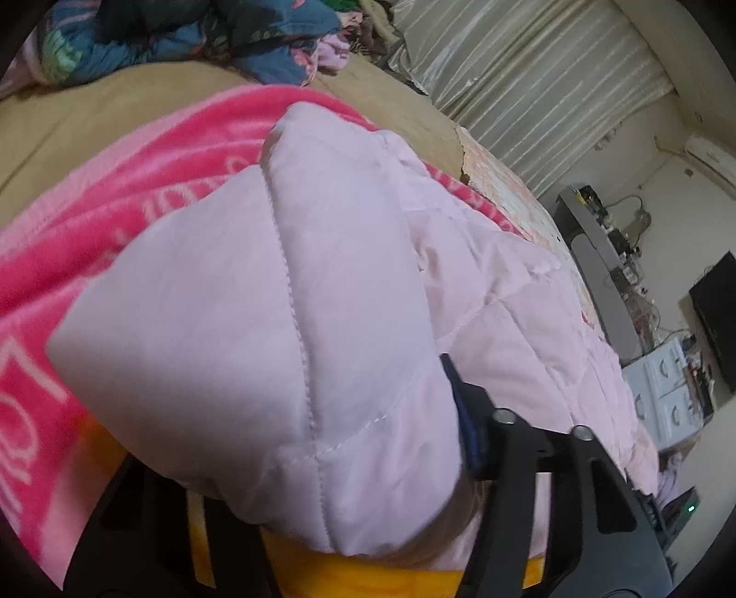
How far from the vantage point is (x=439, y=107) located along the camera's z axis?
1.93 m

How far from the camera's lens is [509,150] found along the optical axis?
208.8 cm

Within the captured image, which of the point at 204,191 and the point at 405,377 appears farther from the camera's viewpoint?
the point at 204,191

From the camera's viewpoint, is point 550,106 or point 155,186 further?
point 550,106

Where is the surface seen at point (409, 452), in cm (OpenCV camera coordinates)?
(1.2, 4.5, 7.1)

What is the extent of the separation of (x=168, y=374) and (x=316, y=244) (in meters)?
0.05

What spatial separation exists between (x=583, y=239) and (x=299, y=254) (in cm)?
241.2

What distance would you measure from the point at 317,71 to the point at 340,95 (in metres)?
0.17

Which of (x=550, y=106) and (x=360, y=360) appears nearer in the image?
(x=360, y=360)

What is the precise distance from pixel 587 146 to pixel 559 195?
2.020 feet

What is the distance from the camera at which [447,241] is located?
164 millimetres

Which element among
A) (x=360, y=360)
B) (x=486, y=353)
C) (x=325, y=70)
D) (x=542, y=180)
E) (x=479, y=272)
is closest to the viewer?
(x=360, y=360)

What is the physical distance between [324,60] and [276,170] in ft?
2.38

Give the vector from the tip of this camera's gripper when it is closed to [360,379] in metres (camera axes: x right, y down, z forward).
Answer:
(-0.002, -0.012, -0.059)

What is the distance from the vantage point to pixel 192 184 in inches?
6.80

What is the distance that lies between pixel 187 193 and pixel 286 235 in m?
0.15

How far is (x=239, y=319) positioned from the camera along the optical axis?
6.4cm

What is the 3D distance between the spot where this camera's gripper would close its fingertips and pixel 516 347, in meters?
0.08

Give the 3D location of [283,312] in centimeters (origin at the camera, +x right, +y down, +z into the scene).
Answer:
(-2.1, 0.5, 6.9)

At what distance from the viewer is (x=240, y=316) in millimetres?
64

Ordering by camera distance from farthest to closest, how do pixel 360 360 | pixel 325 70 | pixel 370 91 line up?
pixel 370 91 > pixel 325 70 > pixel 360 360

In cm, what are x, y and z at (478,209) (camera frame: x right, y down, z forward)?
(18.3, -13.8, 42.9)

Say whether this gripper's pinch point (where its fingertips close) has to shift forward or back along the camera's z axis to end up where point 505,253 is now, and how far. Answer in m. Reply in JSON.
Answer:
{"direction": "forward", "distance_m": 0.052}

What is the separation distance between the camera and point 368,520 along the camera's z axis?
0.188ft

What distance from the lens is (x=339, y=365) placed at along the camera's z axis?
69 mm

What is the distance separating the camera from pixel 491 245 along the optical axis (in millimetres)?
183

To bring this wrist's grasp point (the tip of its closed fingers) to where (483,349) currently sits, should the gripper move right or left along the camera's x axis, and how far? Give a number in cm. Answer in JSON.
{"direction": "right", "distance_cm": 6.0}
